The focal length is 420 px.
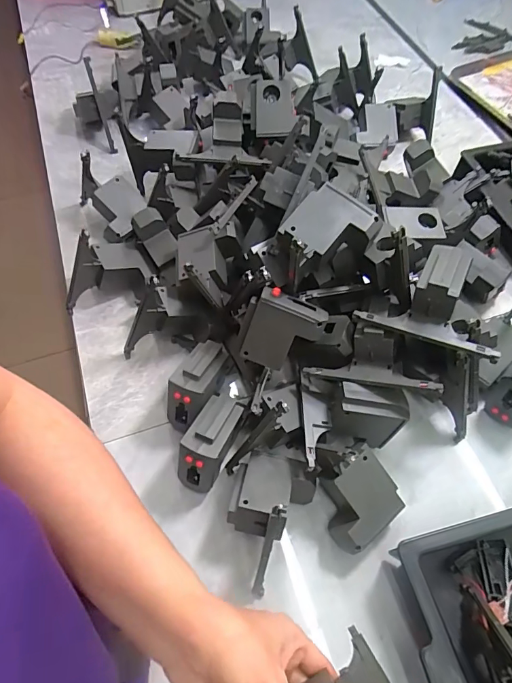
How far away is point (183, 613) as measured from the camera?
0.25 metres

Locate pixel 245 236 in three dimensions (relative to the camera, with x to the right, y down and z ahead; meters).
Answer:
(-0.014, -0.143, 0.576)

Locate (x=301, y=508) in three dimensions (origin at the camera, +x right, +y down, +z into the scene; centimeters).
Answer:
(4.9, 18.1, 46.1)

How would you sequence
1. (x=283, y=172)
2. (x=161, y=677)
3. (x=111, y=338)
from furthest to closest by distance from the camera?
(x=111, y=338)
(x=283, y=172)
(x=161, y=677)

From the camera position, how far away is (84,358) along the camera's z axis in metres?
0.56

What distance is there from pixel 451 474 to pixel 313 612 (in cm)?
21.5

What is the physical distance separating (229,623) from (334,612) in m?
0.21

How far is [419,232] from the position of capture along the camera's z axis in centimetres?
52.4

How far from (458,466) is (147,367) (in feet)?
1.30

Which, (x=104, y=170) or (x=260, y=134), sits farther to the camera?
(x=104, y=170)

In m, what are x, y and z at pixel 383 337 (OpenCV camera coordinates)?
(0.130, -0.005, 0.435)

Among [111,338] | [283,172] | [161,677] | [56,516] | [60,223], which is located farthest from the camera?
[60,223]

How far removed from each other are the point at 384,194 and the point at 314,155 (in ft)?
0.66

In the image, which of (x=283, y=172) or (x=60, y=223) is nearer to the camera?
(x=283, y=172)

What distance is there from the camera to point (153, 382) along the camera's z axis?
53.8cm

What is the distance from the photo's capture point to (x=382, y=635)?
1.351 ft

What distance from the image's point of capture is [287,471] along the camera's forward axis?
44.1 cm

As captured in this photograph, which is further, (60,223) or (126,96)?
(126,96)

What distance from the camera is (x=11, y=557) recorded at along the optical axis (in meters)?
0.20

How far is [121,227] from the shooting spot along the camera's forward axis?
0.62 metres

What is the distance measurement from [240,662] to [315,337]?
28.7cm

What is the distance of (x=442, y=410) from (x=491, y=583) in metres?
0.19

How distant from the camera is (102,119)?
0.79m
